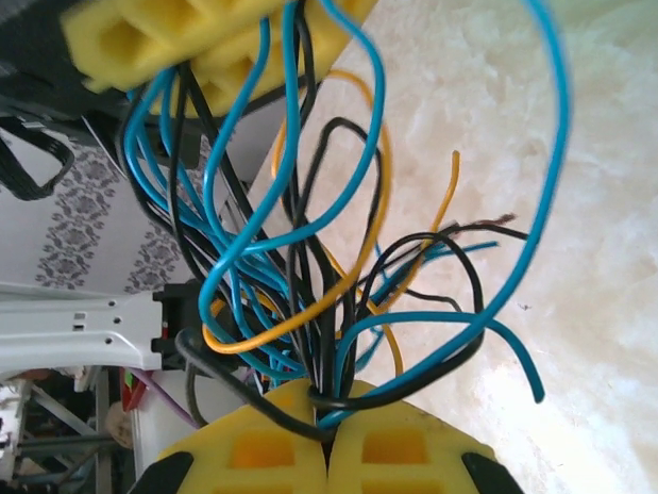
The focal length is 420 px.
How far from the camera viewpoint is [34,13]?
0.061 m

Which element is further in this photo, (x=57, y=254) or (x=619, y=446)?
(x=57, y=254)

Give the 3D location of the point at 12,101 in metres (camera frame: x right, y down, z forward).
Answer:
(-0.060, -0.027, 0.078)

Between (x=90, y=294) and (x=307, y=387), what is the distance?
721 mm

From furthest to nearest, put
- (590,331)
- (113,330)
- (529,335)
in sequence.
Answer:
1. (113,330)
2. (529,335)
3. (590,331)

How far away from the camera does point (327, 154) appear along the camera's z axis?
49.5 centimetres

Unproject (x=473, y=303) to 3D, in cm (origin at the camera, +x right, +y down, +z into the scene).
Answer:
(10.3, 4.0, 29.7)

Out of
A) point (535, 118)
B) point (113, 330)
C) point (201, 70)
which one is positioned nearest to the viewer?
point (201, 70)

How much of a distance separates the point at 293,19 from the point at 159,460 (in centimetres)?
7.7

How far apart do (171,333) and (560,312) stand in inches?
12.25

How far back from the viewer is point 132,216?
2.149 feet

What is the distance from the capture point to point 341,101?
49.2 centimetres

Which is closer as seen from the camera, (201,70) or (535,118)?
(201,70)

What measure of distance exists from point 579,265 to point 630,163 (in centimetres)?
6.5

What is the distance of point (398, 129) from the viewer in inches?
15.98

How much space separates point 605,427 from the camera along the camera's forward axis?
0.228 meters

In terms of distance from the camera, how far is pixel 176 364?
37.9cm

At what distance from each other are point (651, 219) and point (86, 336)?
41.0 cm

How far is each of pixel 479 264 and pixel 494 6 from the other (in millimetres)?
214

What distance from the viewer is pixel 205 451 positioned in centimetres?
6.4

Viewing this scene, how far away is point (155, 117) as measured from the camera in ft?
0.322

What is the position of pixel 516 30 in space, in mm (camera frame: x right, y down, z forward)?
(144, -167, 321)

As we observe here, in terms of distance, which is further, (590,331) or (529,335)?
(529,335)
